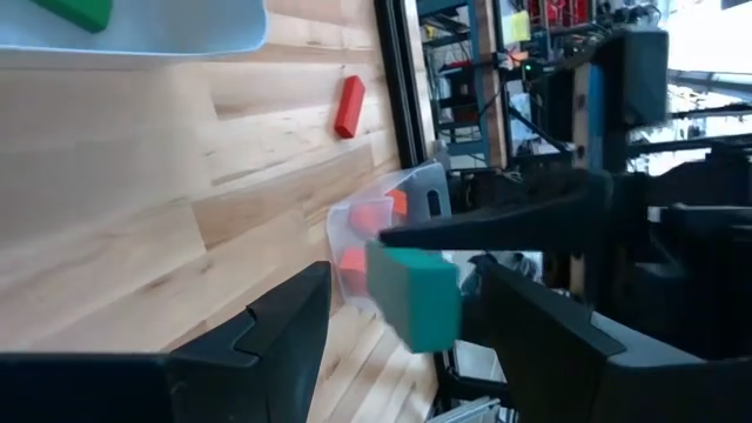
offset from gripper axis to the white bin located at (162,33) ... 152 mm to the left, then 83 mm up
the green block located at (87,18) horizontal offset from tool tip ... 166 mm to the left
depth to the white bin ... 246 mm
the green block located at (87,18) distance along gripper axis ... 128 mm
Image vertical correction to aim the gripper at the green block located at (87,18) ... up
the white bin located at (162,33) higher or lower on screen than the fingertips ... higher
